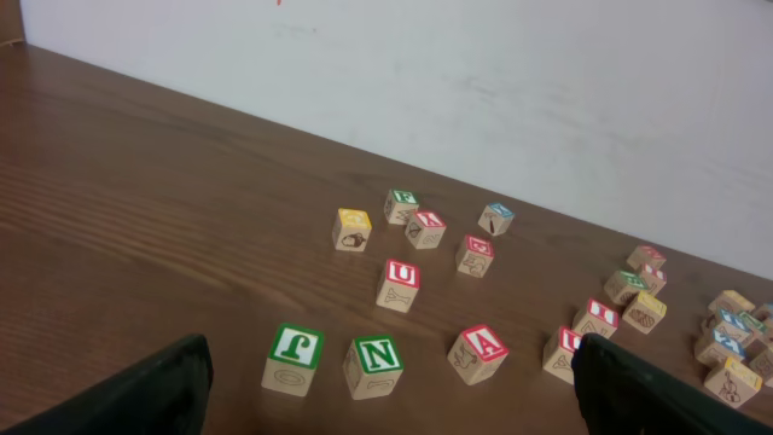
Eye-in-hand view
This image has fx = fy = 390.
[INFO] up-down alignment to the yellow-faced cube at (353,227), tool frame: Down 106 millimetres
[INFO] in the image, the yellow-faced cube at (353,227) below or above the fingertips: Above
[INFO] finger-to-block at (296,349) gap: 171 millimetres
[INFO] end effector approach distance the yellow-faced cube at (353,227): 272 millimetres
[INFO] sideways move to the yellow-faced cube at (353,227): Left 34 millimetres
